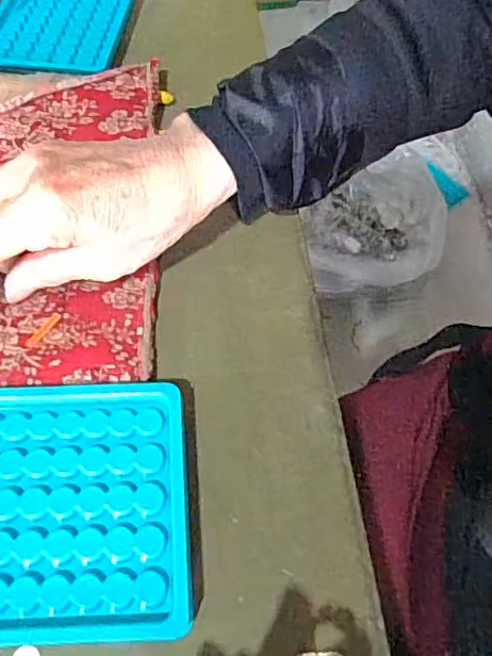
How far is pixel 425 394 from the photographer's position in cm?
40.5

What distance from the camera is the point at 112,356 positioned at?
0.281m

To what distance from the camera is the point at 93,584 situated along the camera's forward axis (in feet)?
0.753

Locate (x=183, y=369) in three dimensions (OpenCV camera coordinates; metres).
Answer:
(-0.031, 0.019, 0.292)

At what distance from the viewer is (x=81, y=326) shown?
28.6 centimetres

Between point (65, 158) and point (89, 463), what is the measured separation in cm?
13.2

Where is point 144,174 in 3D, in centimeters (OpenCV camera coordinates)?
(-4.6, -6.9, 25.8)

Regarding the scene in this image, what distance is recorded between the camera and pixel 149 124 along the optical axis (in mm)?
355

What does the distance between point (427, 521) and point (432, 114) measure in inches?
8.88

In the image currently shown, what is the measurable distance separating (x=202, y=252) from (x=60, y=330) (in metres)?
0.090

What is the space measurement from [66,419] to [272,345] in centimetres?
10.6

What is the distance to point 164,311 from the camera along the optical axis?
307mm

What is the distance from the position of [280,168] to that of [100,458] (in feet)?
0.523

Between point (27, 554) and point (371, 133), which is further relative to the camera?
point (371, 133)

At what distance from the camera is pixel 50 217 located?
243 mm

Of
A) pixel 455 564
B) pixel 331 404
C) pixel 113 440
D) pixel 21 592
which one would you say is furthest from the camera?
pixel 455 564

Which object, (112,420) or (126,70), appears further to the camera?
(126,70)

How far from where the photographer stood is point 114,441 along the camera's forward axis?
0.256 m

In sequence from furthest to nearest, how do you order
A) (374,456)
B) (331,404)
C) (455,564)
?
(374,456)
(455,564)
(331,404)

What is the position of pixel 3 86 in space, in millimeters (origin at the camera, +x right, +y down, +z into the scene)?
(-158, -157, 356)

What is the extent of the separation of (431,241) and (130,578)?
0.930 metres

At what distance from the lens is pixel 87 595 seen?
228 millimetres
